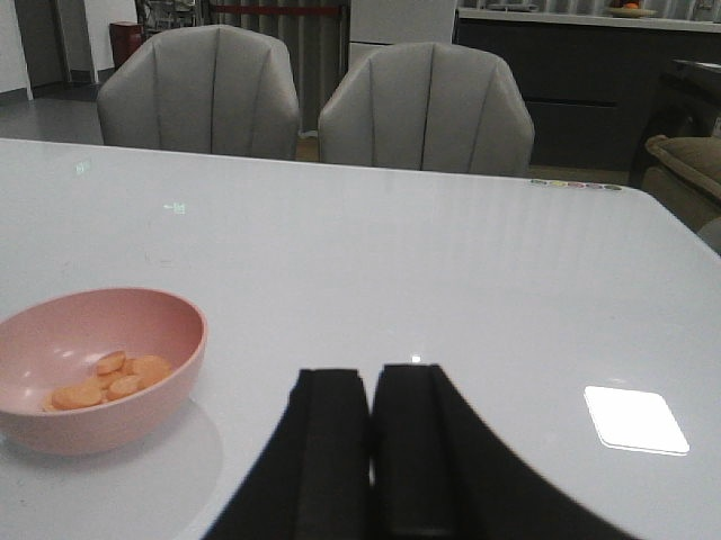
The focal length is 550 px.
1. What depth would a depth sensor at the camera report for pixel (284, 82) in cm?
125.0
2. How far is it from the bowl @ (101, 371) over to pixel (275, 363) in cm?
11.9
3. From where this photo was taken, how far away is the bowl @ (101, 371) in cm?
37.7
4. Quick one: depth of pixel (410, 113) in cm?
125.6
